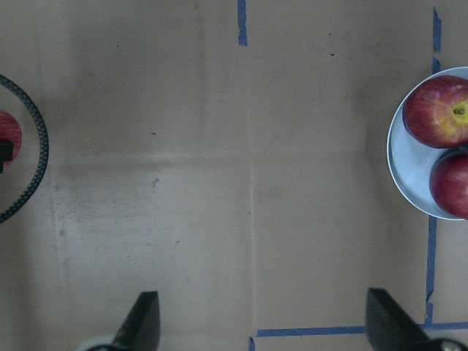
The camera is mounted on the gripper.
Where does the apple at 436,107 sit relative to the end effector, in its frame, along all three axes?
(1) 197 millimetres to the right, 111 millimetres up, 203 millimetres forward
(2) 197 millimetres to the right, 111 millimetres down, 203 millimetres forward
(3) 197 millimetres to the left, 111 millimetres down, 203 millimetres forward
(4) 197 millimetres to the left, 111 millimetres up, 203 millimetres forward
Answer: (1) 197 millimetres to the right, 111 millimetres up, 203 millimetres forward
